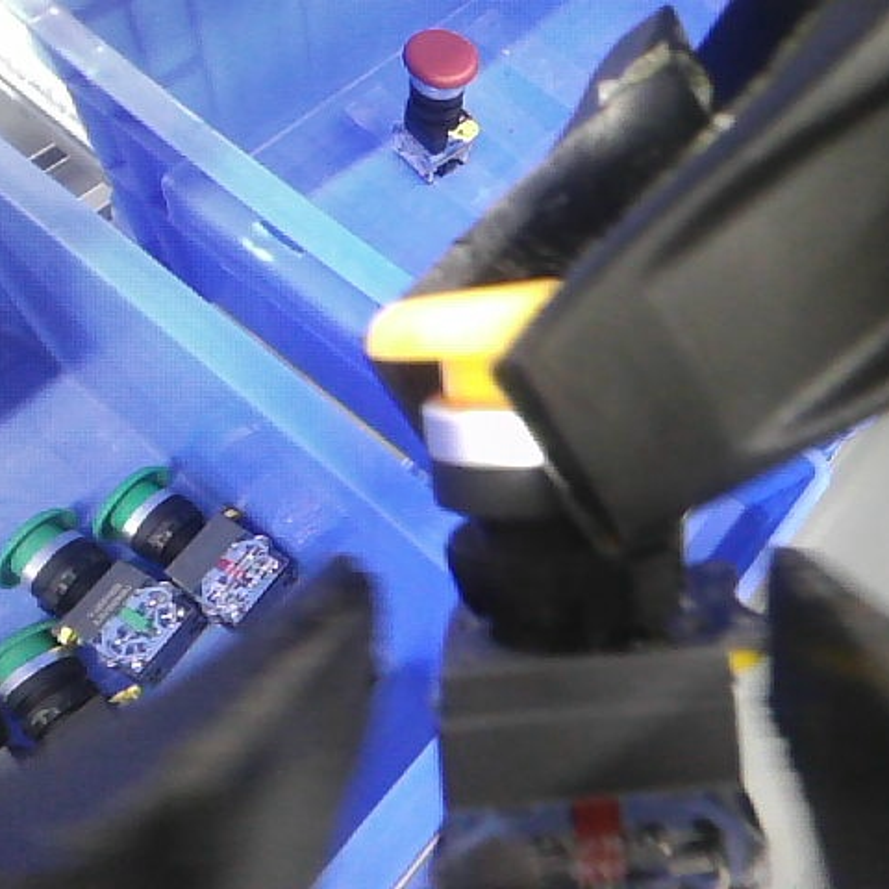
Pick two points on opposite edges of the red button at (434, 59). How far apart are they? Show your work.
Physical size ≈ 3.7 cm
Endpoints: (404, 59), (476, 59)
Size in pixels = 476 - 404 = 72 px
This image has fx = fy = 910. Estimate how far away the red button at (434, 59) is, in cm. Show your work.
Depth = focal length * physical size / size in pixels = 910 * 3.7 / 72 = 46.8 cm
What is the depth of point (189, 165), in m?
0.32
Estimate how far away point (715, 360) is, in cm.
8.1
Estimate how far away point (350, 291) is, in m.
0.30
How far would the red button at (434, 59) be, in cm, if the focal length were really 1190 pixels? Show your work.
Depth = focal length * physical size / size in pixels = 1190 * 3.7 / 72 = 61.2 cm
